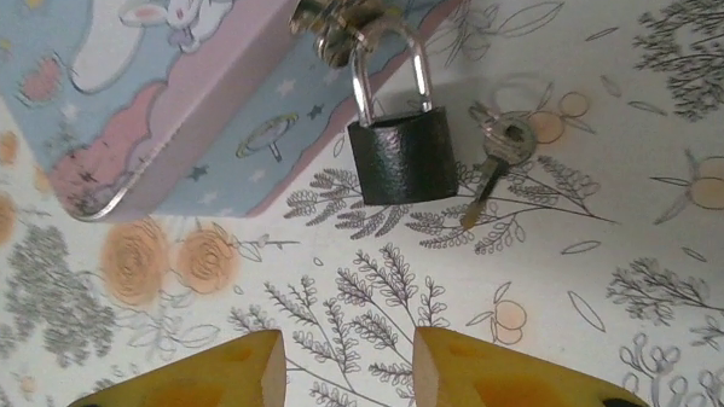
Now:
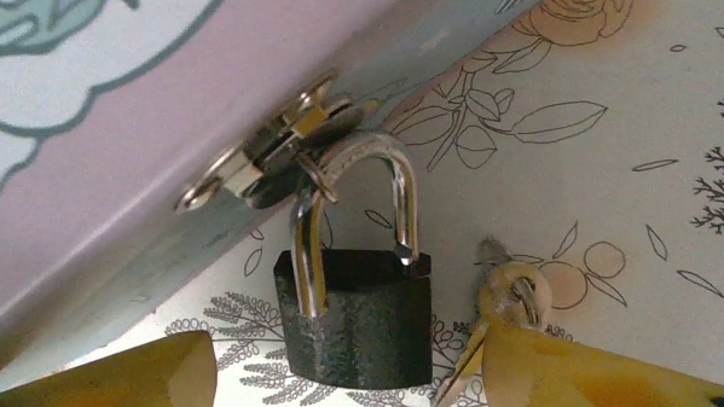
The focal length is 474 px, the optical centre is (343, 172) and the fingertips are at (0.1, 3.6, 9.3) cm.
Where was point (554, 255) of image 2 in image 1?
[537, 107]
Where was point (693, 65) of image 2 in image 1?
out of view
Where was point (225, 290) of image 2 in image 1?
[323, 168]
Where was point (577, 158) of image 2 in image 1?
[545, 40]
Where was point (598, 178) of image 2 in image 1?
[562, 50]
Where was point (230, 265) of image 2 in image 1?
[326, 153]
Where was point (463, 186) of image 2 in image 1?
[470, 73]
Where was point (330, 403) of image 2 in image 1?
[395, 233]
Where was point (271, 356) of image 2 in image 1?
[354, 207]
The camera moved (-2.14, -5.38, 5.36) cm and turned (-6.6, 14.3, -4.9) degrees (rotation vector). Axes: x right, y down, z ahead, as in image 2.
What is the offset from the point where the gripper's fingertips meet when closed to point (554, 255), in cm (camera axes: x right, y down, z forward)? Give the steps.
In image 1: (537, 107)
Lens distortion: small
With the camera's turn undone = (537, 107) rotated by (6.6, -14.3, 4.9) degrees = (418, 68)
Parallax in y = 68 - 255 = -187 px
Pixels from centre = 68 - 172 = -104 px
Depth = (focal length · move down - pixels from centre · move ahead) / parallax = (474 · (-5.38) - (-104) · 5.36) / (-187) = (-2550.12 - (-557.44)) / (-187) = -1992.68 / (-187) = 10.7 cm
Right of the camera = (x - centre x) · depth / focal length = (554 - 343) · 10.7 / 474 = 4.8 cm
Down from the camera = (y - centre y) · depth / focal length = (255 - 172) · 10.7 / 474 = 1.9 cm
Offset = (right, down, depth) - fingertips = (4.8, 1.9, 10.7) - (0.1, 3.6, 9.3) = (4.7, -1.7, 1.4) cm
Between the fingers? no
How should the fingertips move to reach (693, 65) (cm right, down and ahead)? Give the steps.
In image 1: out of view, so can't triangulate
Estimated depth ≈ 10.2 cm
Right of the camera ≈ 7.7 cm
Down from the camera ≈ -2.3 cm
Offset = (right, down, depth) - fingertips = (7.7, -2.3, 10.2) - (0.1, 3.6, 9.3) = (7.6, -5.9, 0.9) cm
Between the fingers? no
